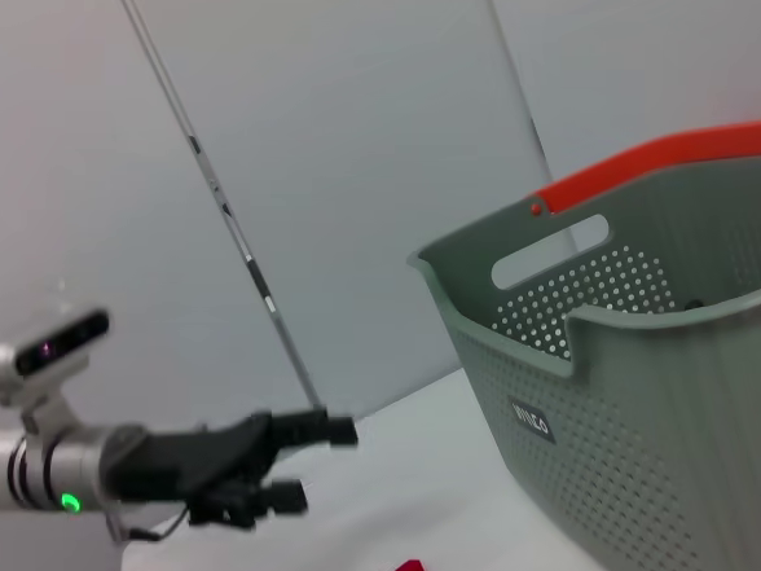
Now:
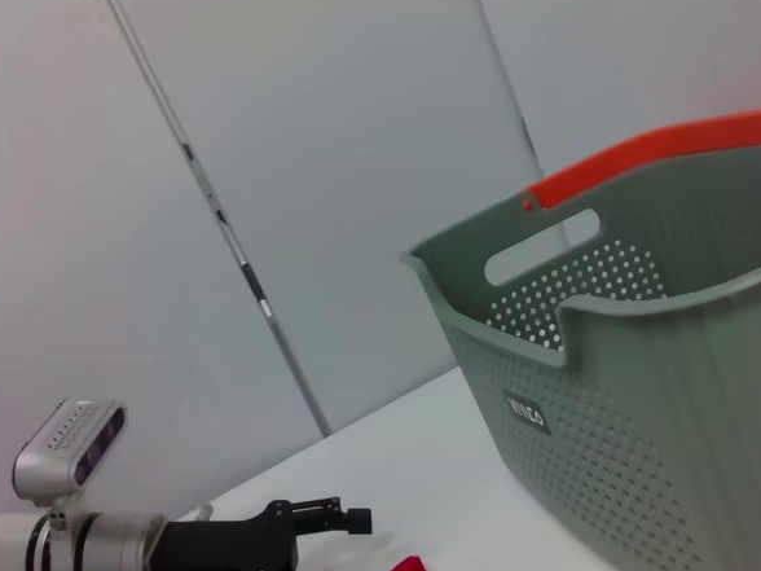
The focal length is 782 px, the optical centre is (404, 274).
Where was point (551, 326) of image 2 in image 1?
[558, 331]
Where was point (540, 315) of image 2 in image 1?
[546, 319]
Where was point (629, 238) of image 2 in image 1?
[638, 245]
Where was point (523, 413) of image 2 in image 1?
[528, 420]
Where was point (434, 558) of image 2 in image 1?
[434, 562]
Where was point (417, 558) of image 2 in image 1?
[417, 562]
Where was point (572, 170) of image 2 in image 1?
[582, 174]
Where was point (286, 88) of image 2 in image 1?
[295, 85]
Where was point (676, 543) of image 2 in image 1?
[680, 557]
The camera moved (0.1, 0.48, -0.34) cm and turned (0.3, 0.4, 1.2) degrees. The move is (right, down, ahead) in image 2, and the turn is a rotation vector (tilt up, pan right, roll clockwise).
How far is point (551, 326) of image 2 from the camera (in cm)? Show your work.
Match in image 1: (558, 331)
Lens distortion: small
Corrected for the turn = (558, 331) rotated by (-0.3, -0.4, -1.2) degrees = (554, 332)
Parallax in y = 332 - 326 = 6 px, too small to triangulate
Depth by eye: about 66.8 cm
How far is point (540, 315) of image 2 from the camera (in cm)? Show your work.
Match in image 1: (546, 319)
Lens distortion: small
Corrected for the turn = (546, 319) rotated by (-0.3, -0.4, -1.2) degrees = (541, 320)
Parallax in y = 320 - 315 = 5 px, too small to triangulate
Depth by eye: about 66.3 cm
